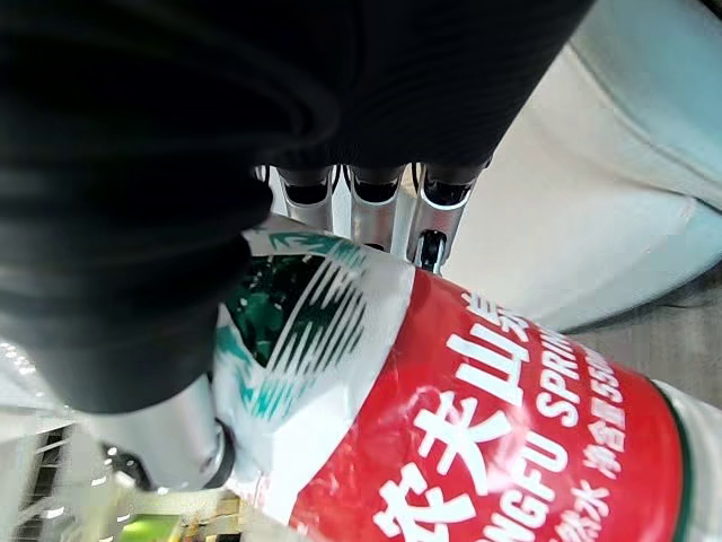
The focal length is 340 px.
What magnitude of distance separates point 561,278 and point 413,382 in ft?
1.547

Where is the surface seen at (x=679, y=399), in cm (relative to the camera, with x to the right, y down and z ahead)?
(8.4, 2.8, 8.6)

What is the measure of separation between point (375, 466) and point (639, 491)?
0.055 m

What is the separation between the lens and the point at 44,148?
0.116ft

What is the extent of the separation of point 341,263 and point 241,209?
0.134ft

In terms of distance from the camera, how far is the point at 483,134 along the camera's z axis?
0.224 ft

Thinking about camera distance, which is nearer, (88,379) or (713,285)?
(88,379)

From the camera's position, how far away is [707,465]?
0.073 m

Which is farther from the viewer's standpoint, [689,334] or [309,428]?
[689,334]

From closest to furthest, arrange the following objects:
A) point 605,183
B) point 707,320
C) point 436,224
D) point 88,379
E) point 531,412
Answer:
point 88,379 < point 531,412 < point 436,224 < point 605,183 < point 707,320

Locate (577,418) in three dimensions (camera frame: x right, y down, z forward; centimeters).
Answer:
(5.0, 2.9, 7.6)

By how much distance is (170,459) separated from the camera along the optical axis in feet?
0.228

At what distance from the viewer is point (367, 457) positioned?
0.239 ft

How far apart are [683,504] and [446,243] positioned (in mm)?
97

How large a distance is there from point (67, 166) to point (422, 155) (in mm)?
60

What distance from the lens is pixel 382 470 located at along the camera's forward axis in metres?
0.072

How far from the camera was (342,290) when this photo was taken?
0.085 metres

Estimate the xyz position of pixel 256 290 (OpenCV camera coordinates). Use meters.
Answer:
(-0.022, 0.001, 0.081)

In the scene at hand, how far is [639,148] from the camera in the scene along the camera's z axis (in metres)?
0.348

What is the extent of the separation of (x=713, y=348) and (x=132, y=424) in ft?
2.580

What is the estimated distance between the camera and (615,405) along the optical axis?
7.9cm

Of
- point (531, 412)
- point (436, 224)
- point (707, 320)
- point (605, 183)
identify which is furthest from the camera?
point (707, 320)

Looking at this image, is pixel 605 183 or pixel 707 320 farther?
pixel 707 320
